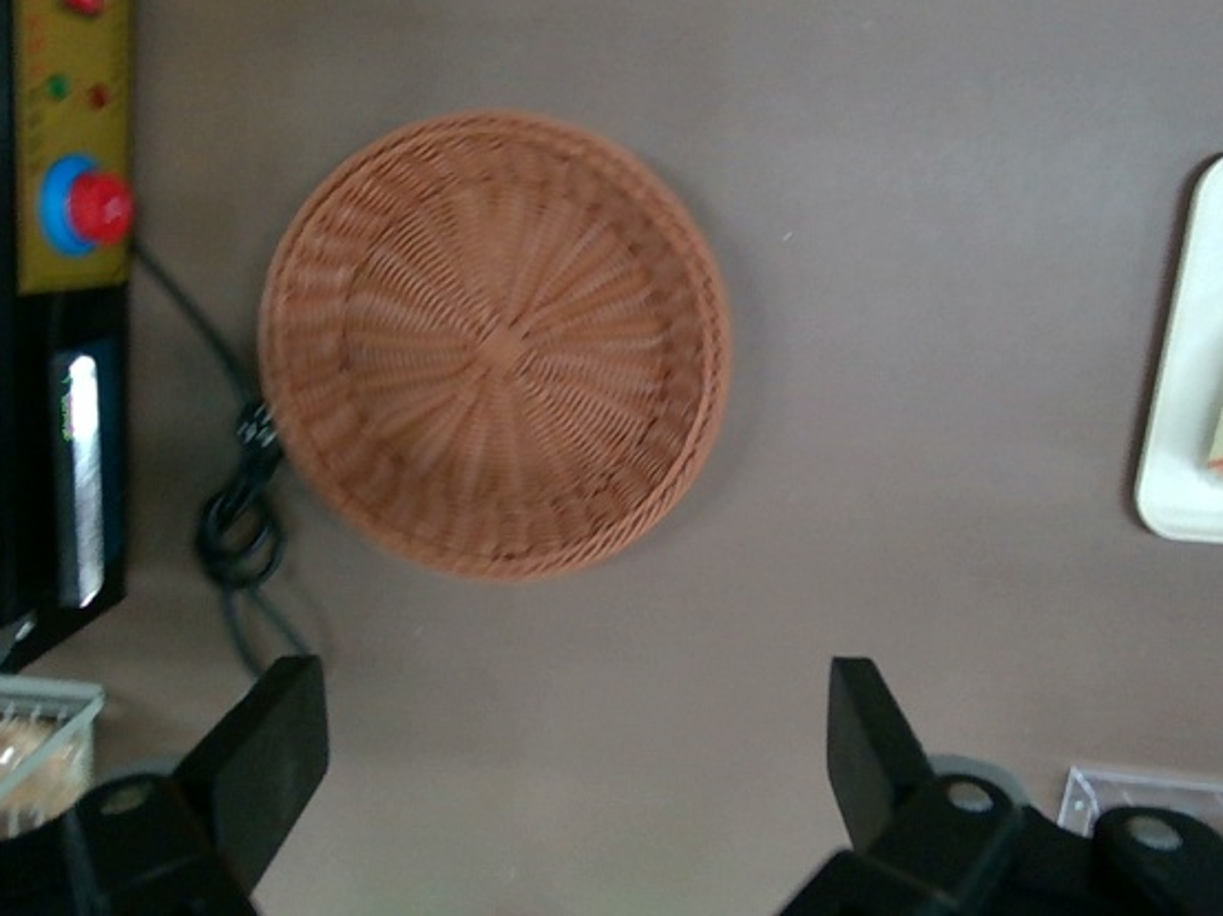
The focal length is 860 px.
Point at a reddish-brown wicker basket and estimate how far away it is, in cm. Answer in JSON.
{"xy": [496, 319], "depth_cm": 56.9}
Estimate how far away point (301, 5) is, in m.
0.55
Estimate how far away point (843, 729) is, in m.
0.14
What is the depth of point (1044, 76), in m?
0.55
